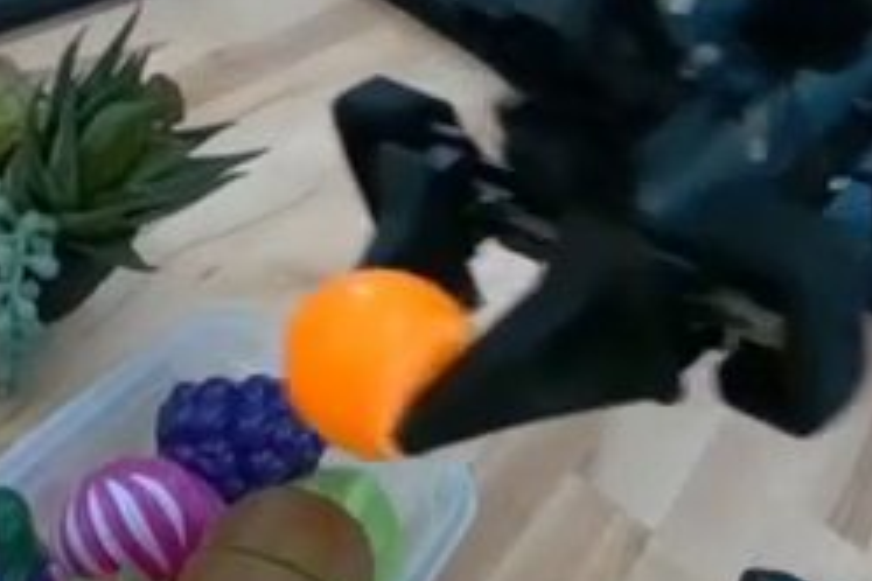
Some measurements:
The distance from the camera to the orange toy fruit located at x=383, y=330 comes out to 30.1 centimetres.
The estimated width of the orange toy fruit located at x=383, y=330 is 4.1 centimetres.
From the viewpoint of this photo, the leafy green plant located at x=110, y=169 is 38.6 centimetres away.
